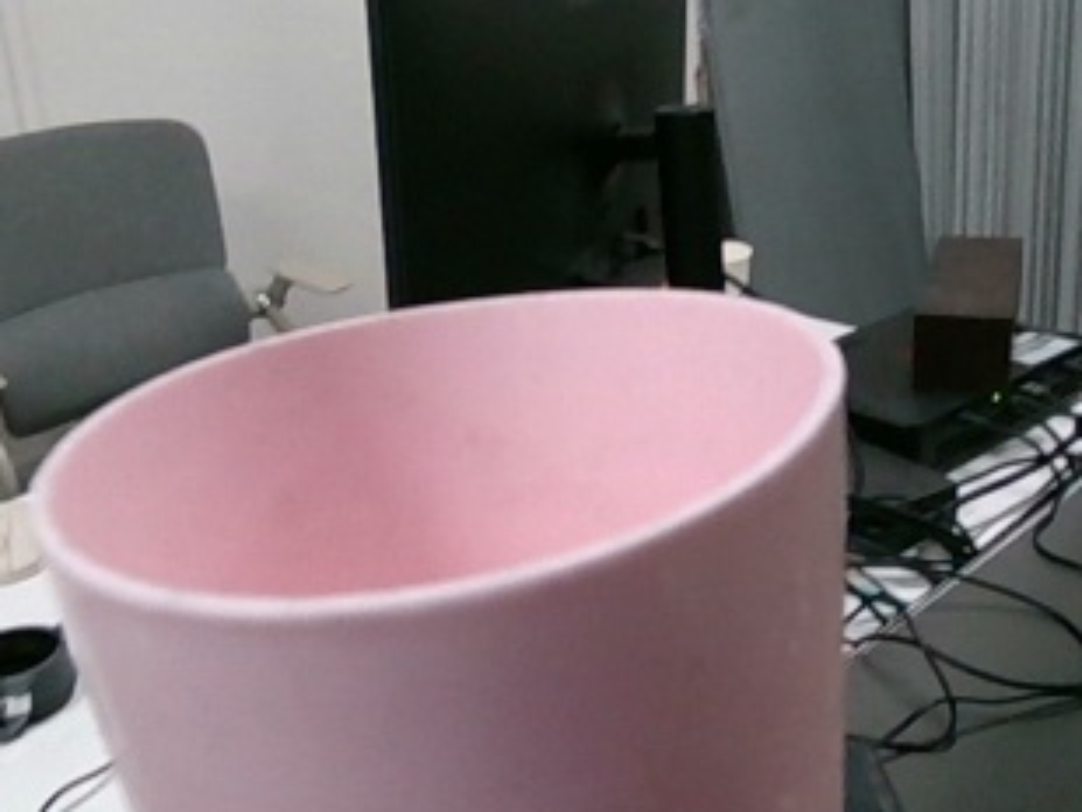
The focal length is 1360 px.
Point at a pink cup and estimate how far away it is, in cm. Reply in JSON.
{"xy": [460, 719], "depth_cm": 8.8}
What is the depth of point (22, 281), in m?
2.027
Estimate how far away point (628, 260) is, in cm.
102.4
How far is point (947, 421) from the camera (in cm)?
110.7
